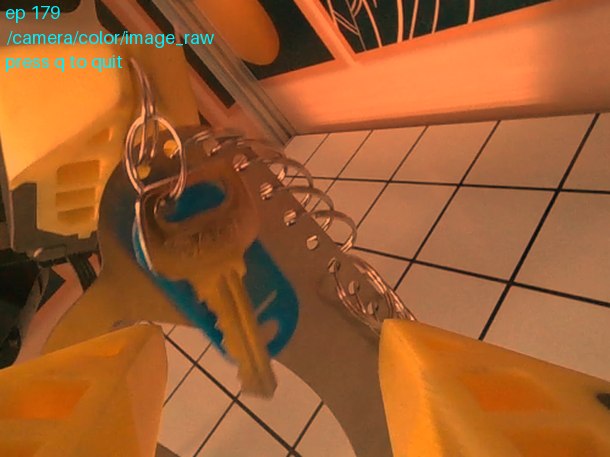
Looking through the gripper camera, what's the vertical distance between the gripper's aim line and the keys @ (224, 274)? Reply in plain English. I'd say 3 mm up.
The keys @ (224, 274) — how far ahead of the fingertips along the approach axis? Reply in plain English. That'd be 18 mm.
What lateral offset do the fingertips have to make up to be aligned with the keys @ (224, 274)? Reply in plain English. About 10 mm to the left, I think.
